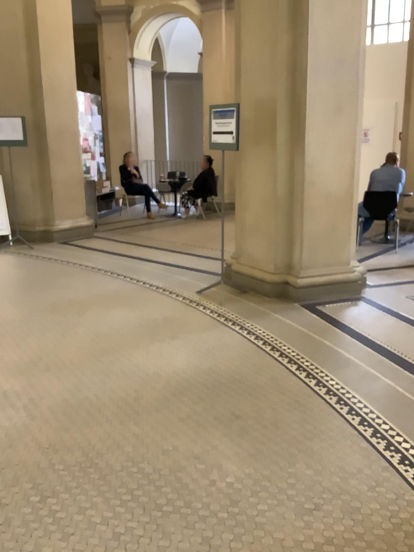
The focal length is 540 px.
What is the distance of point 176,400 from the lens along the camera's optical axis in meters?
3.24

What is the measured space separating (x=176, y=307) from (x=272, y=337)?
1.07 m

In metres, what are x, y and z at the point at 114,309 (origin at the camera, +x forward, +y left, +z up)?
(4.85, 0.83, -0.30)

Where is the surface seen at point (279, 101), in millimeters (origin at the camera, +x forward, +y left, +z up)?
(4922, -671, 1607)

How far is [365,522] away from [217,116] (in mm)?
3671

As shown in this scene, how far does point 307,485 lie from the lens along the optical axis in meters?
2.44

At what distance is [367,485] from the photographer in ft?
7.97

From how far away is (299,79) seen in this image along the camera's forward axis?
187 inches

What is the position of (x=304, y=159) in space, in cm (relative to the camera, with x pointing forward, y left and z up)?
(480, -88, 105)

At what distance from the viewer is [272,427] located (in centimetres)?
292

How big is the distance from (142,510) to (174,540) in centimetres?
23

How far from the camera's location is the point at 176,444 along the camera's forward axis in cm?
277

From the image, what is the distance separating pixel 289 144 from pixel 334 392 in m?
2.52

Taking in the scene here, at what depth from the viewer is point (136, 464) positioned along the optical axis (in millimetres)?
2614

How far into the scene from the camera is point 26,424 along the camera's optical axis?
299 cm

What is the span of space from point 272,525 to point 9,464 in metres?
1.30

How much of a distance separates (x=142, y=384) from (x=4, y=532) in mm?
1342

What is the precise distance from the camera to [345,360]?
12.3 ft
